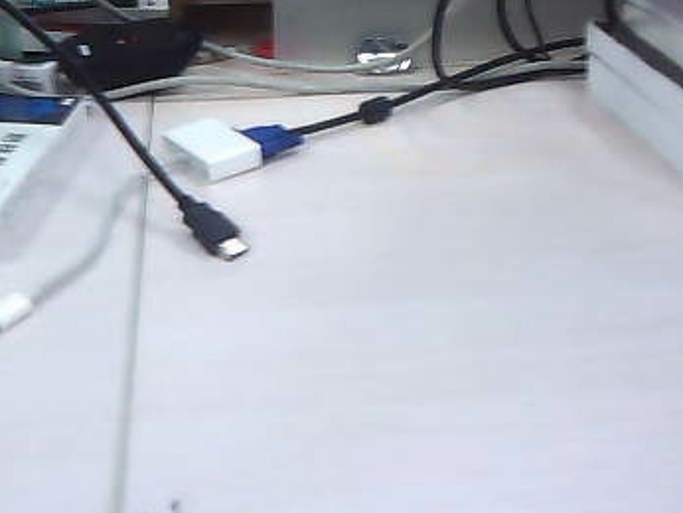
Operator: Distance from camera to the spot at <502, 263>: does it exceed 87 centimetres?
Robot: no
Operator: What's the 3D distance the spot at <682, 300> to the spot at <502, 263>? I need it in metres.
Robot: 0.083 metres
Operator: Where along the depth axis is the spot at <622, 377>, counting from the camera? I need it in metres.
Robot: 0.392 metres
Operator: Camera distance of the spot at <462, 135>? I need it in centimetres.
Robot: 60.4 centimetres
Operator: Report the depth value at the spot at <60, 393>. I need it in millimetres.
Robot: 366 millimetres
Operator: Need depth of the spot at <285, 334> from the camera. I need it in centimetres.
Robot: 40.8 centimetres
